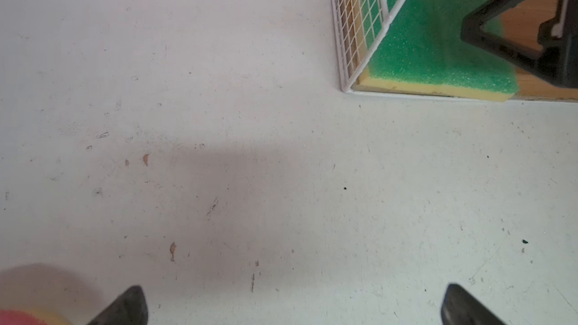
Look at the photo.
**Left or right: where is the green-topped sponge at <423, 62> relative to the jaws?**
Right, as far as I can tell.

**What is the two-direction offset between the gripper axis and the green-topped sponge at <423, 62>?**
It's 109 millimetres to the right and 24 millimetres up in the gripper's frame.

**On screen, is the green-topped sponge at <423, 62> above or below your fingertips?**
In the picture, the green-topped sponge at <423, 62> is above the fingertips.

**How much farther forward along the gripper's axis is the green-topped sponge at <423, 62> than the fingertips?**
Roughly 186 millimetres.

